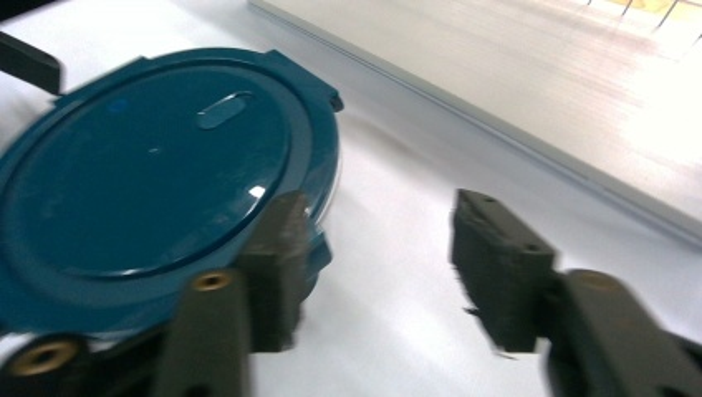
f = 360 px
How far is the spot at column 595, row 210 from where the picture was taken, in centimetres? 19.6 centimetres
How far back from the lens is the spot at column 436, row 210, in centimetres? 20.4 centimetres
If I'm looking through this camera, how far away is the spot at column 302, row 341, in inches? 6.7 inches
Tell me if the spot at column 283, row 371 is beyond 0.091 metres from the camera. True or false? True
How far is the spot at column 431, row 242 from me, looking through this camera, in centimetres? 19.3 centimetres
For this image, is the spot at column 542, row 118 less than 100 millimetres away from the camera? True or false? False
